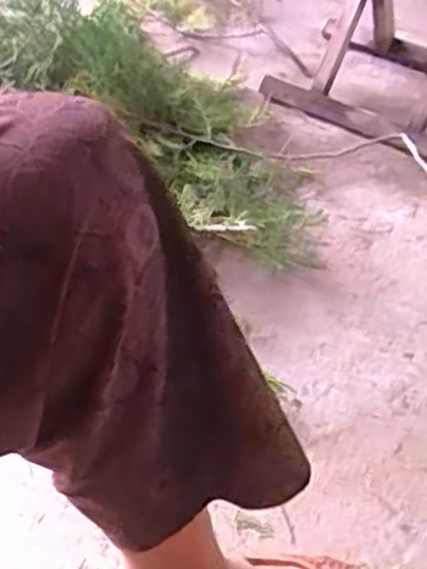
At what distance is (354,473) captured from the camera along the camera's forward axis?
0.690 m

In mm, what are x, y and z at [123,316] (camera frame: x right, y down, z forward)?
(-39, 14, 316)

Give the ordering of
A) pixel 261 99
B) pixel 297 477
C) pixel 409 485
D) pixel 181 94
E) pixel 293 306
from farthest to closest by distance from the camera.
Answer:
pixel 261 99 → pixel 181 94 → pixel 293 306 → pixel 409 485 → pixel 297 477

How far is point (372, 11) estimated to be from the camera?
1.149m

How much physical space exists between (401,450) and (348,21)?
73.4cm

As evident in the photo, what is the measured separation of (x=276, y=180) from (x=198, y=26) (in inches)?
17.18

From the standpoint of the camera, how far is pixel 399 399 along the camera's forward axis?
2.464ft

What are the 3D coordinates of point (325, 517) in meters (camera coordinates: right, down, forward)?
(0.098, 0.208, 0.665)

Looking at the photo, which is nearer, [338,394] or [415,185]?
[338,394]

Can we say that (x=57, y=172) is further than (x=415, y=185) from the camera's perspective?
No

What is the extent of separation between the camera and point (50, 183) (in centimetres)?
28.1

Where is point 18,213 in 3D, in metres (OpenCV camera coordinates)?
(-0.075, -0.027, 0.277)

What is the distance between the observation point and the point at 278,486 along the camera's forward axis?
0.437m

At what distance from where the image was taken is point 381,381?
0.762 m

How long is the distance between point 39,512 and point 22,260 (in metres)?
0.411

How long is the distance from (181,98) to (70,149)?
68.8cm

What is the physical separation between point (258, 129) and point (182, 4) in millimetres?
404

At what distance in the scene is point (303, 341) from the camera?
2.556 feet

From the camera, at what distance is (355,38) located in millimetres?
1205

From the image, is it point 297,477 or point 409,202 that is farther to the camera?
point 409,202

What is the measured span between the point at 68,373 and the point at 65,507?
358mm

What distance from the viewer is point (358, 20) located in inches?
46.16

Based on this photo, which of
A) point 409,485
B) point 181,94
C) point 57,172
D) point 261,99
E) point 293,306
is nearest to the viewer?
point 57,172
